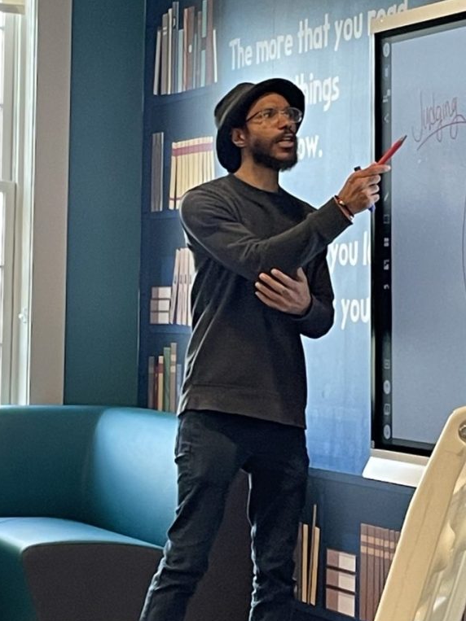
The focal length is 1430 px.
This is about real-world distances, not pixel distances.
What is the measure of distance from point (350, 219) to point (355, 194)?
7cm

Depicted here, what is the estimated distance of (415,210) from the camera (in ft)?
13.5

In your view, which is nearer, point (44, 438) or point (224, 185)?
point (224, 185)

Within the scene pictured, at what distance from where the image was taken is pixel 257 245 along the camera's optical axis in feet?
12.8

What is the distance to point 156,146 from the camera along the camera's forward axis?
6.24m

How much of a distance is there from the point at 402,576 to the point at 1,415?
3983 mm

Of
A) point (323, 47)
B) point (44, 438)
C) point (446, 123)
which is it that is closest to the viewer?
point (446, 123)

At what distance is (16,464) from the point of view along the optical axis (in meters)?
5.78

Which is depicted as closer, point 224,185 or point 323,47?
point 224,185

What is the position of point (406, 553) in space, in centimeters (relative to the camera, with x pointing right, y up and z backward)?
(25, -34, -202)

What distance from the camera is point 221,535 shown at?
504 cm

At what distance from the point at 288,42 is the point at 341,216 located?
4.98 feet

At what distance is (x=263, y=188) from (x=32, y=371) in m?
2.27

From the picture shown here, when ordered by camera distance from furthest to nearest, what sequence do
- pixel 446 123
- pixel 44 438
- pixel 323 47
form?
pixel 44 438 → pixel 323 47 → pixel 446 123

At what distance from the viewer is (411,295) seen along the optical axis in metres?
4.11

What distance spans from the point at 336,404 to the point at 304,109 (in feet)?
3.48

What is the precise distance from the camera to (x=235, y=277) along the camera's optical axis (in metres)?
4.05

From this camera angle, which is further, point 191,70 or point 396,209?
point 191,70

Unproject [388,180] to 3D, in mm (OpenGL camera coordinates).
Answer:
(457, 384, -4212)

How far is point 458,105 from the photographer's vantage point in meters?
3.95

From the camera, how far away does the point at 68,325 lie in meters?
6.22

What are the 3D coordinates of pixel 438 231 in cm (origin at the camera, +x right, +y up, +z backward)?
(58, 22, -402)

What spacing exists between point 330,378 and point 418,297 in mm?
848
